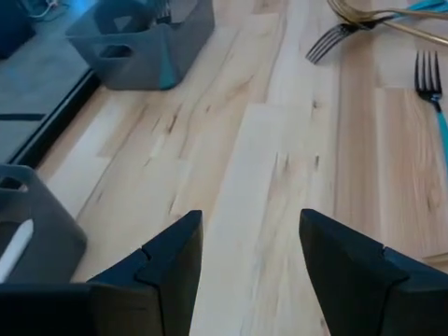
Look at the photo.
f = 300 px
For the fingers to line up with the turquoise fork at pixel x=444, y=140, the hand should shift 0.177 meters to the right.
The fingertips would draw level with the turquoise fork at pixel x=444, y=140 after a forward move of 0.151 meters.
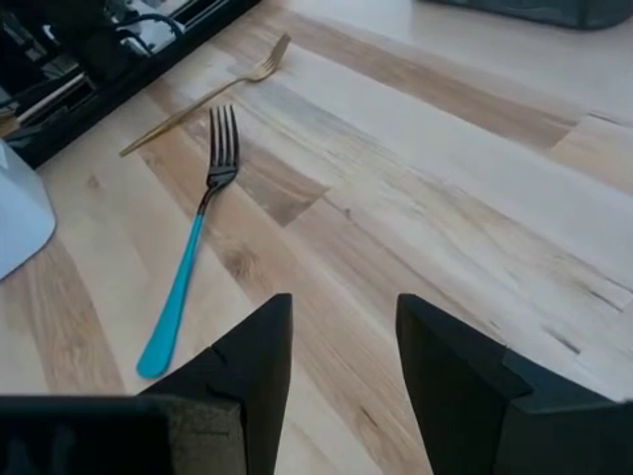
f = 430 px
For the fingers to line up with the turquoise-handled fork at pixel x=194, y=251, the hand should shift 0.086 meters to the left.
The fingertips would draw level with the turquoise-handled fork at pixel x=194, y=251 after a forward move of 0.171 meters.
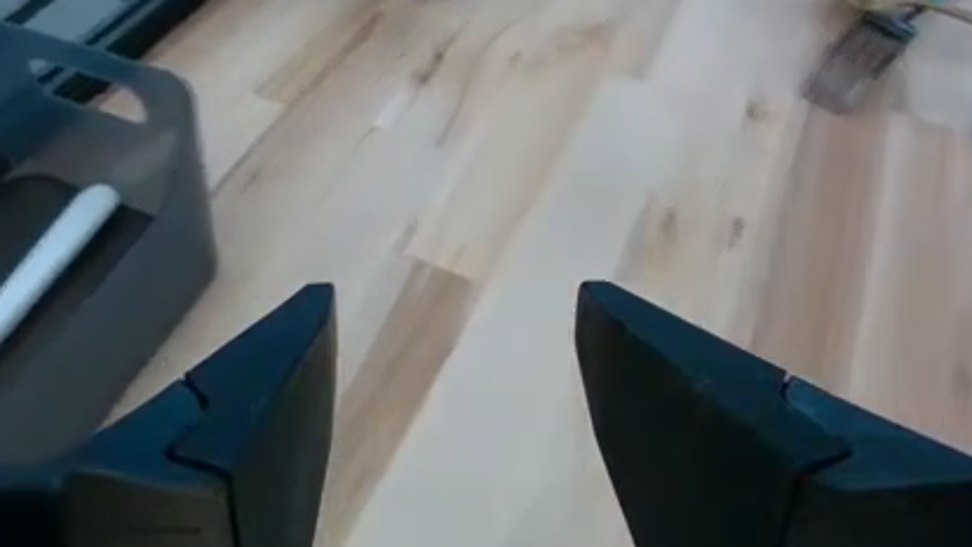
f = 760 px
For the fingers to line up with the white handle at pixel x=31, y=285, the hand should shift 0.149 meters to the left.
The fingertips would draw level with the white handle at pixel x=31, y=285 after a forward move of 0.167 meters.
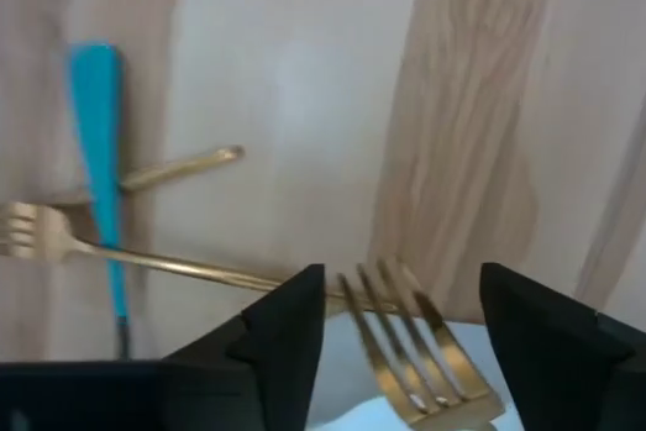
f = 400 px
For the fingers to line up with the turquoise handle at pixel x=98, y=135, the hand should shift 0.114 meters to the left.
The fingertips would draw level with the turquoise handle at pixel x=98, y=135 after a forward move of 0.057 meters.
